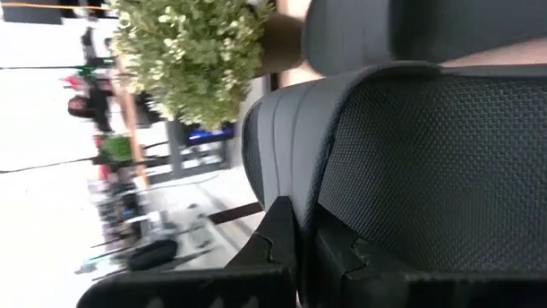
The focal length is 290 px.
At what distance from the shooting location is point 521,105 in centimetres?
8.6

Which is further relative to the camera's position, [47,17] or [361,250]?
[47,17]

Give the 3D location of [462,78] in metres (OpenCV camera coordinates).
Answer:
(0.058, -0.023, 0.089)

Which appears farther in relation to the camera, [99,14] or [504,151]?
[99,14]

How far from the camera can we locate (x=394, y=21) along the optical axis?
0.156 meters

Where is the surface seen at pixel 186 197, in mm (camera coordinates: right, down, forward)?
(-1278, 640, 4248)

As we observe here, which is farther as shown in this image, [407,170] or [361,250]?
[407,170]

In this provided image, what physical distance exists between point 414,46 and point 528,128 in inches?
3.73

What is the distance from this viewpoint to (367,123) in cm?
10.8

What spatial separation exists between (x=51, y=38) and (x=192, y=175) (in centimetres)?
168.8

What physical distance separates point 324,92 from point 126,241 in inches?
178.59

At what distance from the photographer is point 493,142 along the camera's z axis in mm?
91

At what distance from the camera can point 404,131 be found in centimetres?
10.2

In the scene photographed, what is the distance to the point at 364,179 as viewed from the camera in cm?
11.4

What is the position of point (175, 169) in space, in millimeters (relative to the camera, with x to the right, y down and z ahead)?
(-888, 142, 2604)

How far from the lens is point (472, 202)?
0.097 meters

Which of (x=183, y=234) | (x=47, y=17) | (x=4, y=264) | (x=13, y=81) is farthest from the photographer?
(x=183, y=234)

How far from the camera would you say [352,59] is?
19.1 centimetres

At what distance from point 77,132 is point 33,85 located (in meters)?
0.535

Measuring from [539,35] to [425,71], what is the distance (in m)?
0.086

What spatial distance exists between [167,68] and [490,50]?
237 mm

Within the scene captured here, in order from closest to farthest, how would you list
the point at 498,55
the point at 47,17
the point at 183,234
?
the point at 498,55
the point at 47,17
the point at 183,234

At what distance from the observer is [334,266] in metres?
0.064
